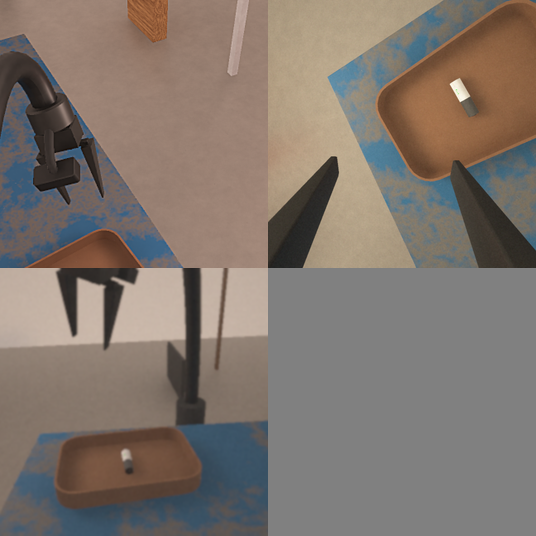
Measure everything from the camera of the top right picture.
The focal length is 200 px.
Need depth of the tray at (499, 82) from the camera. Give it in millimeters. 324 mm
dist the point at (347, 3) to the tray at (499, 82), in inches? 43 in
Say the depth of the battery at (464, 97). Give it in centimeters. 32 cm
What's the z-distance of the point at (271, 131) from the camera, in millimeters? 1371 mm
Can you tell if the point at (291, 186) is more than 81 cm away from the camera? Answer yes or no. yes
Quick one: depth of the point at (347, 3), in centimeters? 107 cm
